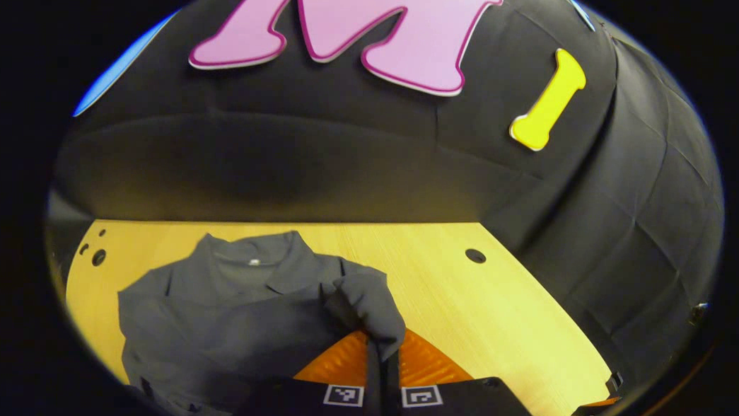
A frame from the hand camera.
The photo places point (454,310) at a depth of 0.316 m.
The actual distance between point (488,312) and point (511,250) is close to 0.382 m.
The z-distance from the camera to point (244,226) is 0.401 m.
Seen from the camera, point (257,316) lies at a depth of 0.239 m.
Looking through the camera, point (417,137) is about 0.328 m away.
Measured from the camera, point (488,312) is 0.315 m away.
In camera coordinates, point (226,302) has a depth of 0.248 m.
